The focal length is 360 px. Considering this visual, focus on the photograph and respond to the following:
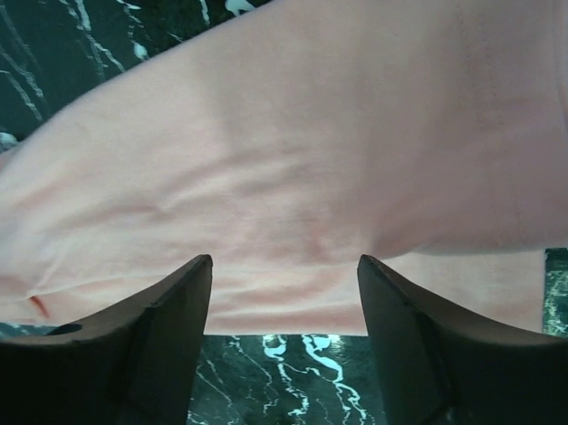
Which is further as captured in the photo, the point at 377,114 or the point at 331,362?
the point at 331,362

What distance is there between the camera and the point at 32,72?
0.651 ft

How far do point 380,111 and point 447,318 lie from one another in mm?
98

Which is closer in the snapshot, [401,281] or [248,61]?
[401,281]

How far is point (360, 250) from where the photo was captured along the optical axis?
0.648ft

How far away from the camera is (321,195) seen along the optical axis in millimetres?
182

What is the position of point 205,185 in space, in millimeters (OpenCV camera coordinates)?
(-44, -15, 200)

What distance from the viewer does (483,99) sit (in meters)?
0.138

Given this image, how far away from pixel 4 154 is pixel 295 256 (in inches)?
7.60

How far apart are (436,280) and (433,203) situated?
0.053 meters

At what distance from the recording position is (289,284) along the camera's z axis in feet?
0.763

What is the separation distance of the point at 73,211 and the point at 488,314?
0.882ft

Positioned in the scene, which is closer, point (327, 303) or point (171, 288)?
point (171, 288)

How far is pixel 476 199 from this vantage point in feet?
0.532

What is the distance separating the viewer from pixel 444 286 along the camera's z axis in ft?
0.646

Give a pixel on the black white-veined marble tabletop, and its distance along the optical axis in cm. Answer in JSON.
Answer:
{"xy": [293, 377], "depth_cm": 31.3}

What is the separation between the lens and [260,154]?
0.589 ft

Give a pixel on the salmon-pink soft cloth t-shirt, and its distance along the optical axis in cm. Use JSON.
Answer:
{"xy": [293, 169], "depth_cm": 17.8}

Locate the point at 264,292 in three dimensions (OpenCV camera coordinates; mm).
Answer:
(-14, 55, 245)
